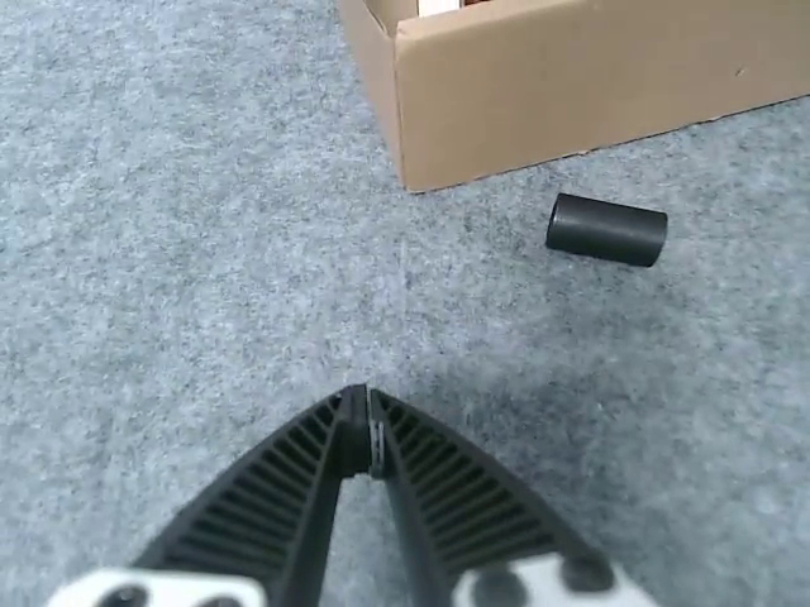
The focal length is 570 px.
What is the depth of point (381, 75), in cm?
17.8
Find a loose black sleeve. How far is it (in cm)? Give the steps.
Location: (605, 229)
Endpoints: (549, 219), (664, 242)
Size in pixels = √((664 − 549)² + (242 − 219)²) = 117 px
Real size ≈ 3.5 cm
Depth = focal length × real size / size in pixels = 570 × 3.5 / 117 = 17.1 cm
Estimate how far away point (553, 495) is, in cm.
16.1
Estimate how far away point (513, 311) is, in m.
0.18
